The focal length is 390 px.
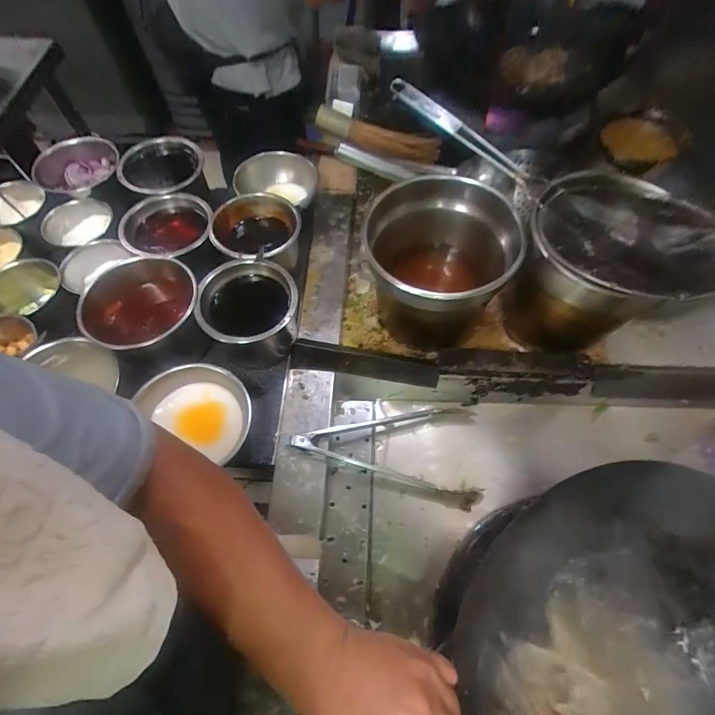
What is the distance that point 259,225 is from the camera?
73.9 centimetres

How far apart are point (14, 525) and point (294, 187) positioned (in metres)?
0.860

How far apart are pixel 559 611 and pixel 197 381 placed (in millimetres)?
564

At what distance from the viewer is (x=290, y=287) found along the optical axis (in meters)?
0.641

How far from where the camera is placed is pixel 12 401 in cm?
21.5

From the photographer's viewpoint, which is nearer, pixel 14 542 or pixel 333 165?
pixel 14 542

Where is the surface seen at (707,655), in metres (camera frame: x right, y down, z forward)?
(0.395, 0.336, 0.436)

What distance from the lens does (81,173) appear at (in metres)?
0.846

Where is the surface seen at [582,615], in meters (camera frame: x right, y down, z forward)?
(0.259, 0.297, 0.446)

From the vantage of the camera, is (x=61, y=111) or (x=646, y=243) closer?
(x=646, y=243)

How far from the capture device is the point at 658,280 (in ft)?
1.807

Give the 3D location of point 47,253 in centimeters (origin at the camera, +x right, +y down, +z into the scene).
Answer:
(-59.0, -19.9, 73.7)

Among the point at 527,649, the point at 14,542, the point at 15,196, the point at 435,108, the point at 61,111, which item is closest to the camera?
the point at 14,542

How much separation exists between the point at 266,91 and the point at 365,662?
1.093 m

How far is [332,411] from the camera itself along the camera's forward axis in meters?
0.661

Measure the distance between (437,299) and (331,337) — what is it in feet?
0.809

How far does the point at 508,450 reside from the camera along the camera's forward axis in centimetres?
62.2

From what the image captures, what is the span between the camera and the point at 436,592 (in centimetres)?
53.3

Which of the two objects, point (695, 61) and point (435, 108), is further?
point (695, 61)

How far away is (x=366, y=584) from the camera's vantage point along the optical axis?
21.20 inches

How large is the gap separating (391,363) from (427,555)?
0.294 meters

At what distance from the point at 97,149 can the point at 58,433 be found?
0.843m

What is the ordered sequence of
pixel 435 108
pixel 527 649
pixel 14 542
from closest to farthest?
pixel 14 542
pixel 527 649
pixel 435 108
